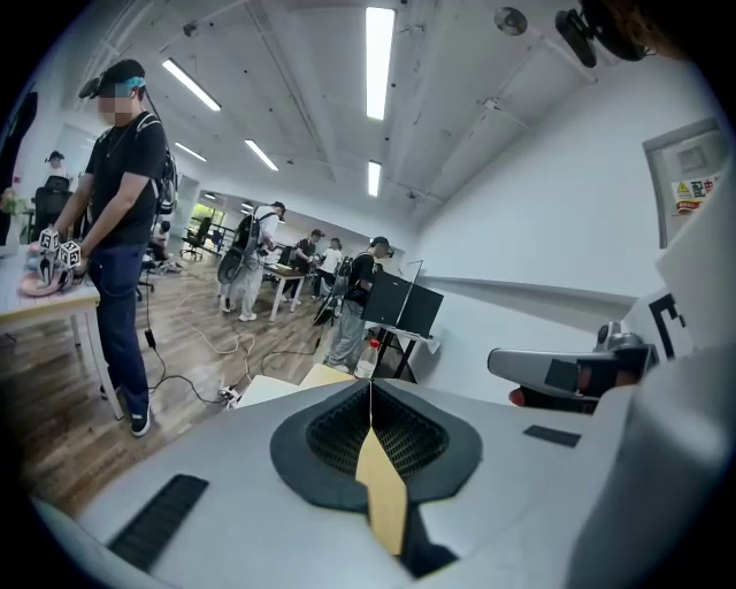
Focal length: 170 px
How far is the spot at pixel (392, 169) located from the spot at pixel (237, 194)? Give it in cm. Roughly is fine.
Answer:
497
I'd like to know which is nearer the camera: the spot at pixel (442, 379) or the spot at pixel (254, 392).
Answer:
spot at pixel (254, 392)
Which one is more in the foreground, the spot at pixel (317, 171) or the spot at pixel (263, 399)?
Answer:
spot at pixel (263, 399)
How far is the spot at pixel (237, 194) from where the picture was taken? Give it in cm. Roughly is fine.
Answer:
439
